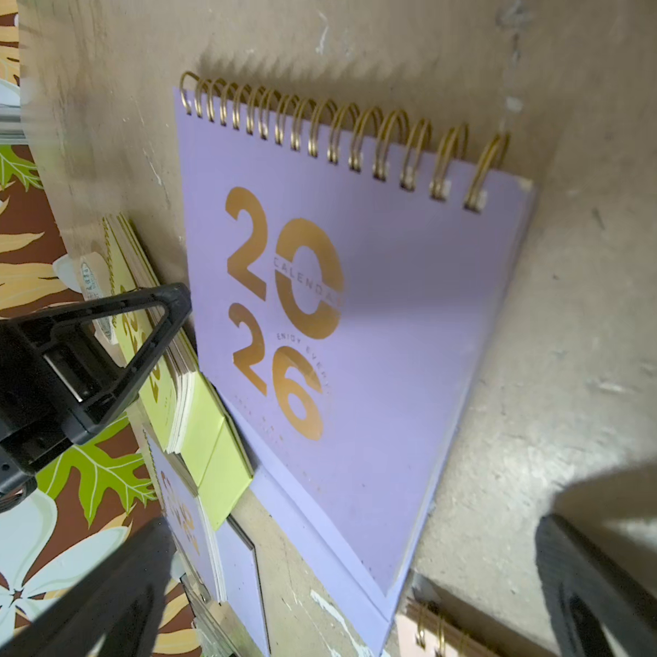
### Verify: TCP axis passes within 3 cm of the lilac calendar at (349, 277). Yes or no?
no

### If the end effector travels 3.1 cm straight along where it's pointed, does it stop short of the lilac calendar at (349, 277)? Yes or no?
yes

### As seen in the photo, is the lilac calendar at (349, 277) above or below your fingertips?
above

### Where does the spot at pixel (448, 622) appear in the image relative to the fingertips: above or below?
below

